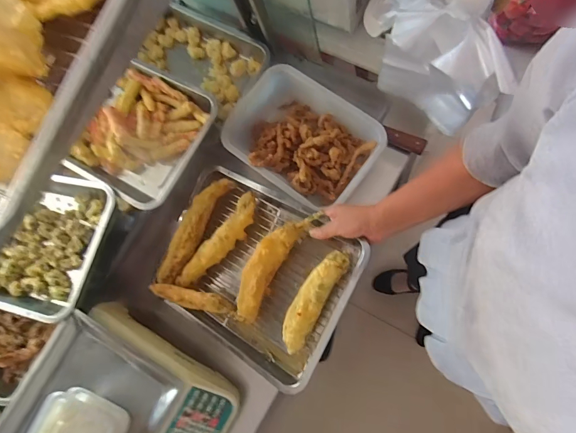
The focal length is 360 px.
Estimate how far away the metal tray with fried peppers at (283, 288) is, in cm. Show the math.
Endpoints: (192, 196), (355, 288)
Real span ≈ 33.8 cm
Apparent span = √((355 − 192)² + (288 − 196)²) = 187 px
Distance = focal length × real span ÷ apparent span = 360 × 33.8 ÷ 187 = 65.1 cm
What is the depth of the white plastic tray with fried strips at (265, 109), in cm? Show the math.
Endpoints: (243, 94), (363, 180)
Real span ≈ 29.6 cm
Apparent span = √((363 − 243)² + (180 − 94)²) = 148 px
Distance = focal length × real span ÷ apparent span = 360 × 29.6 ÷ 148 = 72.0 cm
